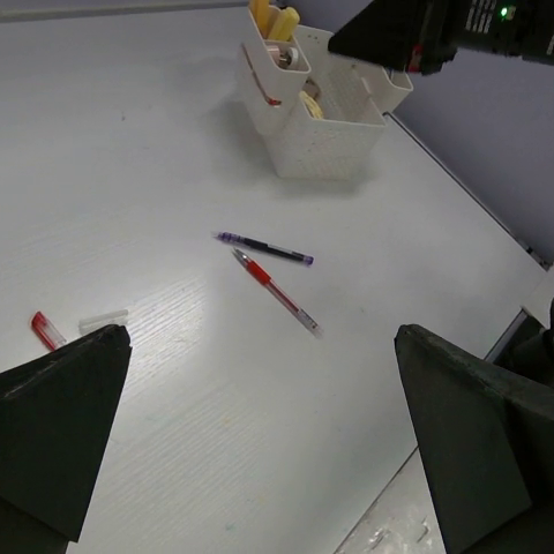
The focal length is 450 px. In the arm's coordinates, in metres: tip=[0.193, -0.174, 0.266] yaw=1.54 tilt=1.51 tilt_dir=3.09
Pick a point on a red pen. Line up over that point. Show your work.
Red pen: pixel (246, 262)
Where the gripper would land: (149, 487)
Offset right in the image ≈ 0.068 m
Offset up in the image ≈ 0.235 m
Image right, in the arm's axes = (cos(yaw), sin(yaw)) = (cos(1.54), sin(1.54)) = (0.031, 1.000)
Image up, in the arm's axes = (-sin(yaw), cos(yaw)) = (-1.000, 0.031)
Move = offset right × image right + offset up × image up = 0.068 × (0.031, 1.000) + 0.235 × (-1.000, 0.031) = (-0.233, 0.075) m
Target = tip + move = (0.193, -0.174) + (-0.233, 0.075) = (-0.040, -0.099) m
Length of the move = √((-0.233)² + 0.075²) = 0.245 m
Lined up to begin with (within 0.02 m)? 0.245 ≥ 0.02, so no
